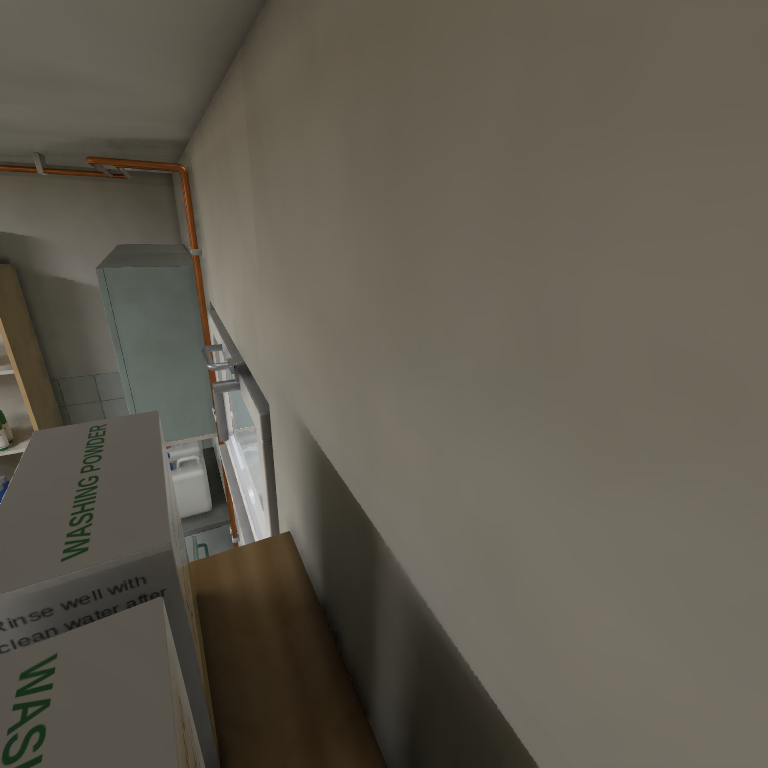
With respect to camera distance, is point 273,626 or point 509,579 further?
point 273,626

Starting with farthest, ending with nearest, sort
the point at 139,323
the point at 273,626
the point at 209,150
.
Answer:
the point at 139,323
the point at 209,150
the point at 273,626

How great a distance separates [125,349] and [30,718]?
1238mm

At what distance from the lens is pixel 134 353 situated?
3.903 feet

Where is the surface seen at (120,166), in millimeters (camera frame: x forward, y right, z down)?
(972, -640, -529)

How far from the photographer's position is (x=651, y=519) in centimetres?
9.4

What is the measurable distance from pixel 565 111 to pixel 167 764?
22.1 cm

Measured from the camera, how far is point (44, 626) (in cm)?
19.4

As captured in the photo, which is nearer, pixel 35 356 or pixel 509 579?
pixel 509 579

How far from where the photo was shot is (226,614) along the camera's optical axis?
409 millimetres

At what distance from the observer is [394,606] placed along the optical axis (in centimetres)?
24.3

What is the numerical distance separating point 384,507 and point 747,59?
21.8 centimetres

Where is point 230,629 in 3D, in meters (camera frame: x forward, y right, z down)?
(0.395, -0.152, 0.243)

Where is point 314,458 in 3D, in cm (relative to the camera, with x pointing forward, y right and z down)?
(35.8, -6.2, 6.7)

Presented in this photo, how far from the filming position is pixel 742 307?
73 millimetres

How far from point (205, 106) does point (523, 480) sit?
71.4cm

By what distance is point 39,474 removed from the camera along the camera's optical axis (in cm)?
25.8

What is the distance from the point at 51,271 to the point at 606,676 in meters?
2.399

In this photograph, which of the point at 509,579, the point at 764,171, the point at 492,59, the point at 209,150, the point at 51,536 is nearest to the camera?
the point at 764,171

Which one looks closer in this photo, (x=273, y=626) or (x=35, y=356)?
(x=273, y=626)

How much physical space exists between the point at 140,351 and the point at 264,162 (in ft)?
3.437

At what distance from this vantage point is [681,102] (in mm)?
77

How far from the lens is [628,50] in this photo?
84 mm
